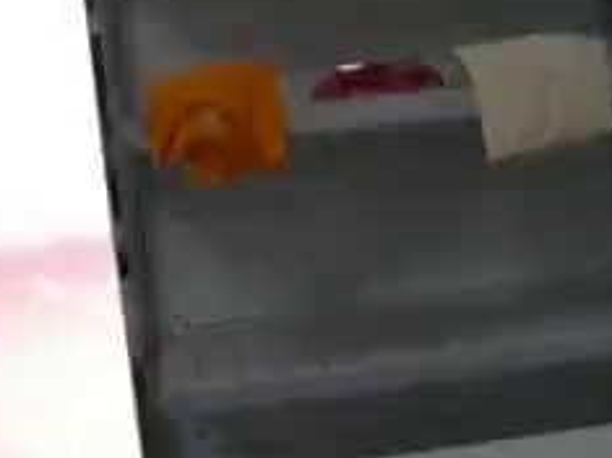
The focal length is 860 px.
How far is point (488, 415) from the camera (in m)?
1.605
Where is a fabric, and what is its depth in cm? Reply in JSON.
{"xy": [540, 76], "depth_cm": 118.0}
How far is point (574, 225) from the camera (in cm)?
160.6
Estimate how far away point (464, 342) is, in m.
1.261
